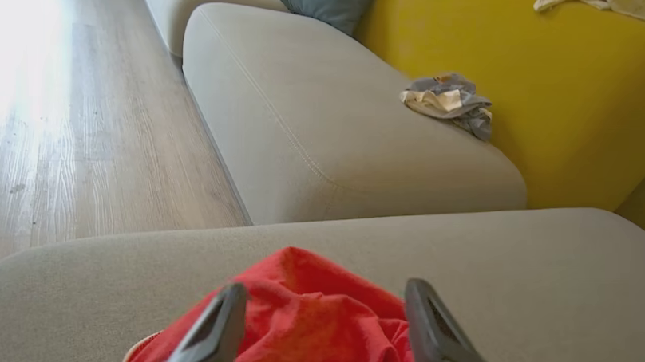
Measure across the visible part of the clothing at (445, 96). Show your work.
Actual size ≈ 18.1 cm
Endpoints: (412, 82), (491, 116)
Size in the image = sqrt((491 - 412)^2 + (116 - 82)^2) = 86 px
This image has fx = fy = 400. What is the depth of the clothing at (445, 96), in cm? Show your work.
Depth = focal length * actual size / size in the image = 400 * 18.1 / 86 = 84.2 cm
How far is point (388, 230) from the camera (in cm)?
52.2
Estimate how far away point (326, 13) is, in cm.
123.0
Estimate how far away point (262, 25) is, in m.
1.102
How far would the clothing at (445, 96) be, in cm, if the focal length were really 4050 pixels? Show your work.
Depth = focal length * actual size / size in the image = 4050 * 18.1 / 86 = 852.4 cm
